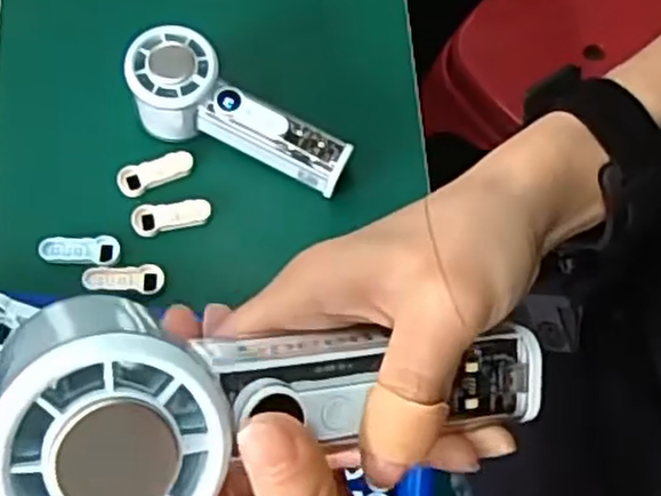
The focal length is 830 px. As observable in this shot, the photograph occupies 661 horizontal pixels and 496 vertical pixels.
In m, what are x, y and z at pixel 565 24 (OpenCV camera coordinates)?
(0.274, -0.261, 0.986)

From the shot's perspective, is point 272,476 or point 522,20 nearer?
point 272,476

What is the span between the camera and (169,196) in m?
0.55

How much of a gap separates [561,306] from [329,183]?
0.25 m

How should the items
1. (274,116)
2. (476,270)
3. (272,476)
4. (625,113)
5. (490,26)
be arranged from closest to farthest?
(272,476)
(476,270)
(625,113)
(274,116)
(490,26)

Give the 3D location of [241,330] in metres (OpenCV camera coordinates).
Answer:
(-0.026, 0.025, 0.246)

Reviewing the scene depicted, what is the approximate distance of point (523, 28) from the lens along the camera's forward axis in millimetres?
980

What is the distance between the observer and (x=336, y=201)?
55.5cm

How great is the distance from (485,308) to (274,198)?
1.113 feet

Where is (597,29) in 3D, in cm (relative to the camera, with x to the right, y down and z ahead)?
(31.1, -25.5, 98.5)

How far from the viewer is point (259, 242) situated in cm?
54.3

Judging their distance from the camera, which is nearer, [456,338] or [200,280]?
[456,338]

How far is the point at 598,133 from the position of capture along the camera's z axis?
0.902 feet

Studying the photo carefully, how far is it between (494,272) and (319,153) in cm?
31.4

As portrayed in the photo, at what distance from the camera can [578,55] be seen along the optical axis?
98.3 centimetres

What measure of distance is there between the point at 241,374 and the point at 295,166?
0.33 metres

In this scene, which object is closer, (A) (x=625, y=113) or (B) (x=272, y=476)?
(B) (x=272, y=476)

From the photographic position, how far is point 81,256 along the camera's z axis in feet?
1.74

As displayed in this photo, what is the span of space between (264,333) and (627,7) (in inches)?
34.54

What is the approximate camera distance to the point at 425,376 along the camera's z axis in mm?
215

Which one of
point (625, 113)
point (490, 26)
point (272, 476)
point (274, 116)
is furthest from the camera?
point (490, 26)

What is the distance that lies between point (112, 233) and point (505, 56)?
1.924 ft

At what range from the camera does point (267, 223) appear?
0.55 m
